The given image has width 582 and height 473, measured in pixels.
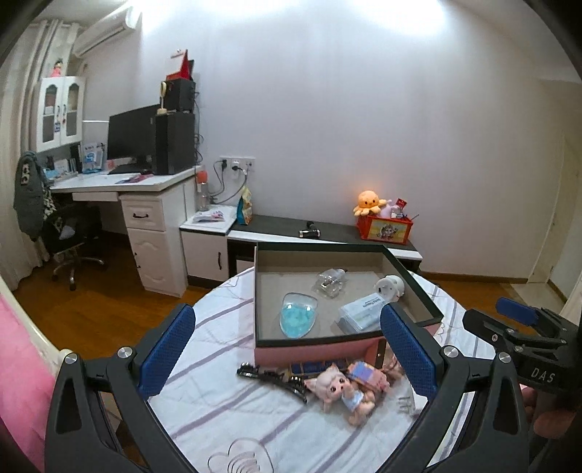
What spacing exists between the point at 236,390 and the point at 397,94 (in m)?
1.639

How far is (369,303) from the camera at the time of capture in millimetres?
328

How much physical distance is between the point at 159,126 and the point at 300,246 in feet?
3.676

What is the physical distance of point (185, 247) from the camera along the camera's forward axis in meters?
1.278

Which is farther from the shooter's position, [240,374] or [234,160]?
[234,160]

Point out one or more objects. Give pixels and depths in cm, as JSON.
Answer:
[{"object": "black toy tower", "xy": [271, 378], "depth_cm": 23.2}, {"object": "striped round table", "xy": [226, 411], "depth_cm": 18.9}]

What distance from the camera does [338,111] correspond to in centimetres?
121.4

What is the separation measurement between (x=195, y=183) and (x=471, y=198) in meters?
2.085

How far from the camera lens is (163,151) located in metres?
1.067

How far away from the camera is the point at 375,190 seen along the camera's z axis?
1.413 meters

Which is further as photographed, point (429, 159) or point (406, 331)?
point (429, 159)

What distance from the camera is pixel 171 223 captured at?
112.6 centimetres

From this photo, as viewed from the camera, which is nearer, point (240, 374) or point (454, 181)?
point (240, 374)

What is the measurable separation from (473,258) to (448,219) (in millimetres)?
594

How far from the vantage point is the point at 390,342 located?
93 millimetres

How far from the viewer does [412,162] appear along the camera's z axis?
51.09 inches

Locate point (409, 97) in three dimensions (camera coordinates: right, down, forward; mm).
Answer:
(821, -944, 1103)

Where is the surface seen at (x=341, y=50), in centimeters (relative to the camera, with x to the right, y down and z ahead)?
(35.7, -121.0, 101.9)
